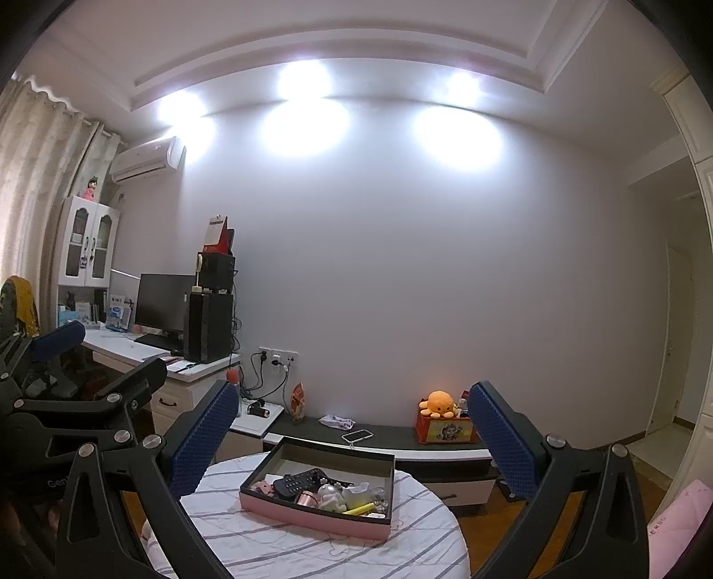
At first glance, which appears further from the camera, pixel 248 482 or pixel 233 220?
pixel 233 220

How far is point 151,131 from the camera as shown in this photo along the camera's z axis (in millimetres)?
1664

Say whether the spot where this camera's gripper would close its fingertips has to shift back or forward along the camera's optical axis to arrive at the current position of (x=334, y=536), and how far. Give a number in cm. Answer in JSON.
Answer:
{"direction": "forward", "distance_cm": 23.1}

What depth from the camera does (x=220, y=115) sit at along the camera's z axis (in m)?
1.631

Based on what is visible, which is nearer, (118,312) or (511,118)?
(511,118)

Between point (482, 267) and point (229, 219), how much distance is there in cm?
161.1

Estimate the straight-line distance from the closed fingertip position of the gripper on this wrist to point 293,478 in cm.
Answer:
48.5

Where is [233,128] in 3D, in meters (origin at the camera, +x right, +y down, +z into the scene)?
(-0.886, -1.327, 1.616)

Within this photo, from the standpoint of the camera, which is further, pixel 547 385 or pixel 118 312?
pixel 118 312

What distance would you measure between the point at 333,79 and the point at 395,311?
5.180 feet

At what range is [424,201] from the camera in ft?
4.977

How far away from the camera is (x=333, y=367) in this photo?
155.8 centimetres

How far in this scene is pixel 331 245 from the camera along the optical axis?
1557mm

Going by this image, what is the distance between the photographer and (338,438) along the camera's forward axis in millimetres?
1325

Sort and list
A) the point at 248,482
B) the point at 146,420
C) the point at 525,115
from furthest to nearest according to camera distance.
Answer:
the point at 146,420 → the point at 525,115 → the point at 248,482

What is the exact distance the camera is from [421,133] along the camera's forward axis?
4.966 feet

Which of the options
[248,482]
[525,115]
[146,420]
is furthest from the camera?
[146,420]

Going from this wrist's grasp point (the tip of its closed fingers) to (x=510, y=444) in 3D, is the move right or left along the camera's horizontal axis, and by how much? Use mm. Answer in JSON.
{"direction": "right", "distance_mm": 54}

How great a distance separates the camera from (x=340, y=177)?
1.552 m

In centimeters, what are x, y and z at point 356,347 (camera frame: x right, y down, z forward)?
(2.8, 23.9, 154.8)

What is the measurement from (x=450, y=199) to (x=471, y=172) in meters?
0.269

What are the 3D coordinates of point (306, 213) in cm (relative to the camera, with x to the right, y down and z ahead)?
(-26.5, -55.1, 156.7)

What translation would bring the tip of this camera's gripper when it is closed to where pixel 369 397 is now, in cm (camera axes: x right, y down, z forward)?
(10.4, 50.3, 141.4)

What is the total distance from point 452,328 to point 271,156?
5.218 ft

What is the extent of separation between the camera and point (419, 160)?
1517mm

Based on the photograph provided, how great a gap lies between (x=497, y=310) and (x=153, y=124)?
3.136 meters

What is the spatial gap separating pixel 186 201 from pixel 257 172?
0.590m
